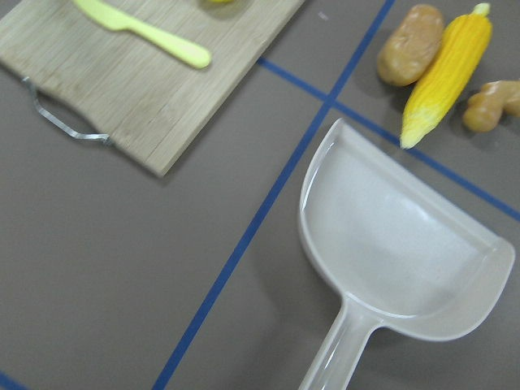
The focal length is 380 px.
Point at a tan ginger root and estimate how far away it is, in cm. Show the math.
Location: (497, 97)
Edges: (490, 83), (492, 129)
Span in pixels = √((492 - 490)² + (129 - 83)²) = 46 px
True span ≈ 5.5 cm
Distance from the camera = focal length × true span / span in pixels = 380 × 5.5 / 46 = 45.4 cm
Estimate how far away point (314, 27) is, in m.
0.455
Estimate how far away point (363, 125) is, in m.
0.433
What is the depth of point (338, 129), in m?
0.421
